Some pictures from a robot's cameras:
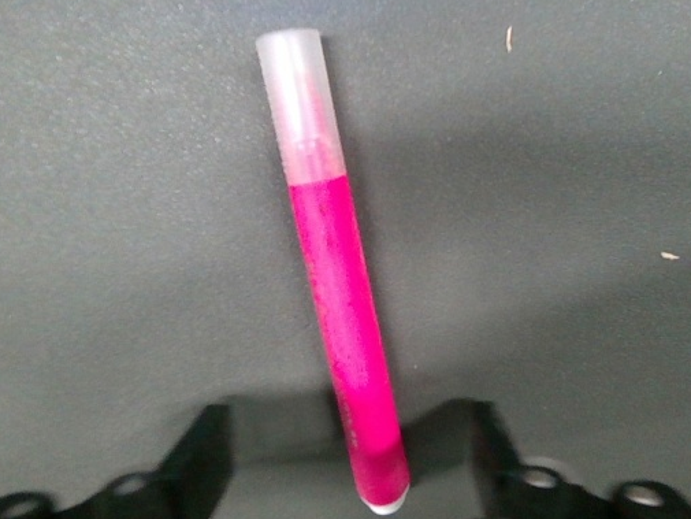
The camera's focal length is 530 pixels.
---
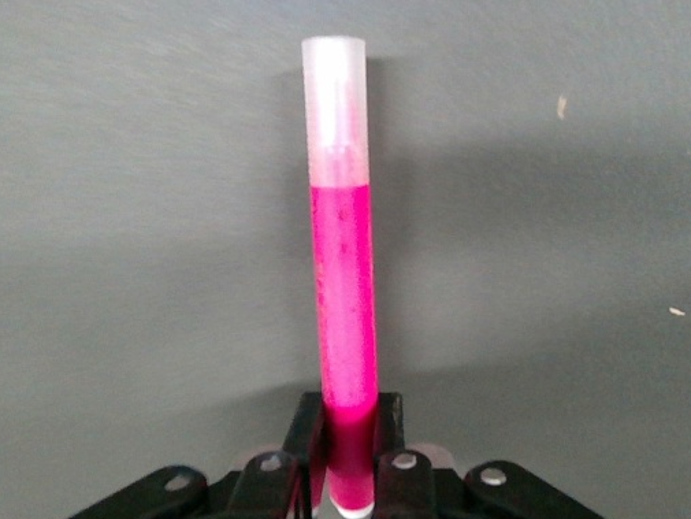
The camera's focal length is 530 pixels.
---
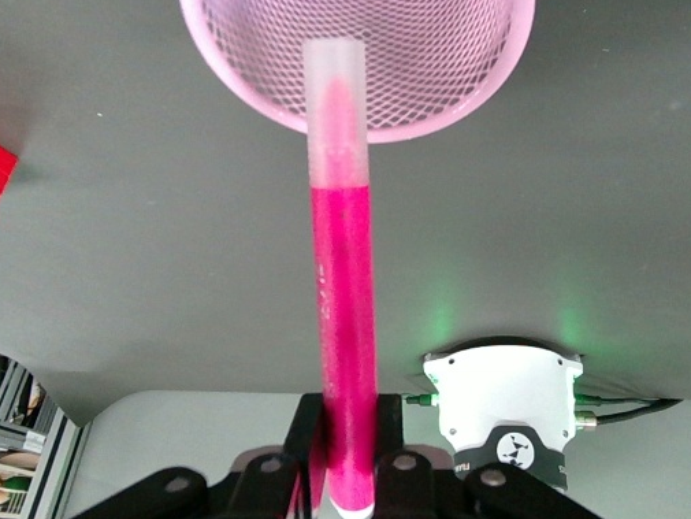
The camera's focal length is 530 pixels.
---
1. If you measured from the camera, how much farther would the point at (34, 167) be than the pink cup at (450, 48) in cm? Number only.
19.9
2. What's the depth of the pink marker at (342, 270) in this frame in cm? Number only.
13.1
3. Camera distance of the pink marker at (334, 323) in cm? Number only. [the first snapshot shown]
13.8
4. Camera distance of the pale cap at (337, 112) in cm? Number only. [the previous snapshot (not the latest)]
12.2
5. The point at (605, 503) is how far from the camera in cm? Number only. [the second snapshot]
18.2
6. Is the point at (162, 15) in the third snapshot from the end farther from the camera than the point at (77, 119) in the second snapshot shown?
nope
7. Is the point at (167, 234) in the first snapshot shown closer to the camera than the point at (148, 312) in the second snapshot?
yep
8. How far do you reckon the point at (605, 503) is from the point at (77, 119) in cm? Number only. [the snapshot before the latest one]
21.4
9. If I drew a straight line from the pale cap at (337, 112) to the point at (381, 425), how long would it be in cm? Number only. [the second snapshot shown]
8.0
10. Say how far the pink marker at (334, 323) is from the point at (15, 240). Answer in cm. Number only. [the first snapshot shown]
9.1
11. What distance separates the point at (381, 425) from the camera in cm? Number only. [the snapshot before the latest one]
14.0
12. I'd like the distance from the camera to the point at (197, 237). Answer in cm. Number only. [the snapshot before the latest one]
16.7
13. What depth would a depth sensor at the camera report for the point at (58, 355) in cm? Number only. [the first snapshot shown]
16.0
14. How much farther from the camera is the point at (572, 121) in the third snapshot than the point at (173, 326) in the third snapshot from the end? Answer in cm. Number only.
12.9
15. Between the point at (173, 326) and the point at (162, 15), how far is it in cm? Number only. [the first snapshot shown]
8.3
